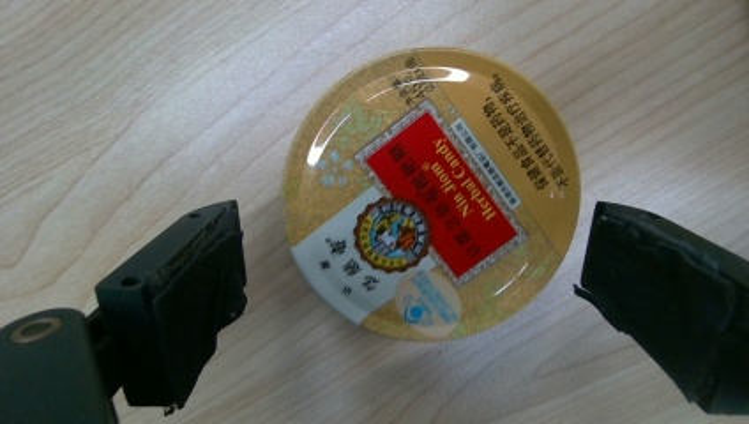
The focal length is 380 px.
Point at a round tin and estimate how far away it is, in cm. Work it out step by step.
Location: (433, 175)
Edge pixels: (286, 202), (579, 185)
Apparent span = √((579 − 286)² + (202 − 185)²) = 293 px
True span ≈ 6.8 cm
Depth = focal length × true span ÷ apparent span = 380 × 6.8 ÷ 293 = 8.8 cm
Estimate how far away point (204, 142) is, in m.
0.11
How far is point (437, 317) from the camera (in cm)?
9.4
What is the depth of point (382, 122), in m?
0.09
